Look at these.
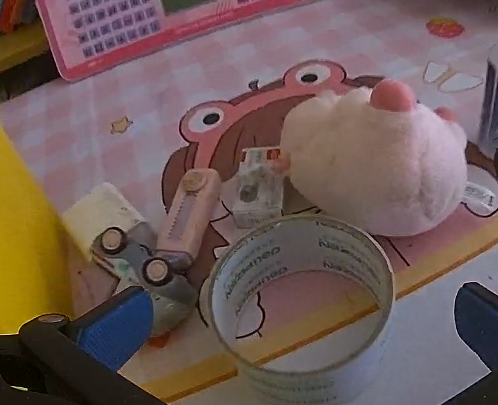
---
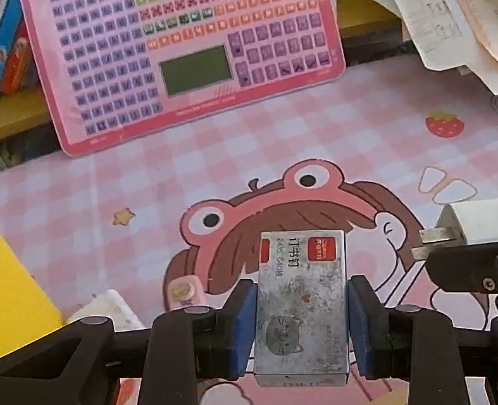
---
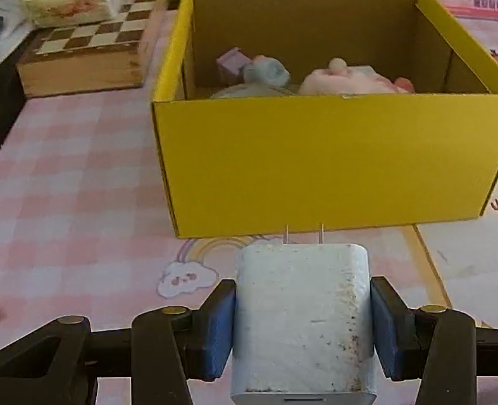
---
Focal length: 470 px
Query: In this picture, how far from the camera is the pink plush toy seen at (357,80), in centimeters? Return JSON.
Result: {"result_cm": 35.1}
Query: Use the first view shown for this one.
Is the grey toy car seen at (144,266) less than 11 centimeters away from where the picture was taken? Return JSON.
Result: {"result": false}
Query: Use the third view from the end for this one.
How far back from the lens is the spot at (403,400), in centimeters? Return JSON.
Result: {"result_cm": 19.7}
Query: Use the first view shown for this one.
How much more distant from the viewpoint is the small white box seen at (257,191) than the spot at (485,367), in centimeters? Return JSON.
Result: {"result_cm": 8.7}
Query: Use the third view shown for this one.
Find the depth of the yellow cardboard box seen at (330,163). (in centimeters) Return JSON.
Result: {"result_cm": 30.2}
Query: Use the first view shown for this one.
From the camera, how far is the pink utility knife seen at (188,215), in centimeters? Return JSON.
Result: {"result_cm": 28.1}
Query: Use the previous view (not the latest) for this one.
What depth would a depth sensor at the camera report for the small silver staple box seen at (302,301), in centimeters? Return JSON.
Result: {"result_cm": 14.8}
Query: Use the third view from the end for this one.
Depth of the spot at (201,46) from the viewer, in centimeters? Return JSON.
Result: {"result_cm": 44.8}
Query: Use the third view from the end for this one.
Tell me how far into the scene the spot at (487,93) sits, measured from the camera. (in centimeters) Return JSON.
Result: {"result_cm": 25.4}
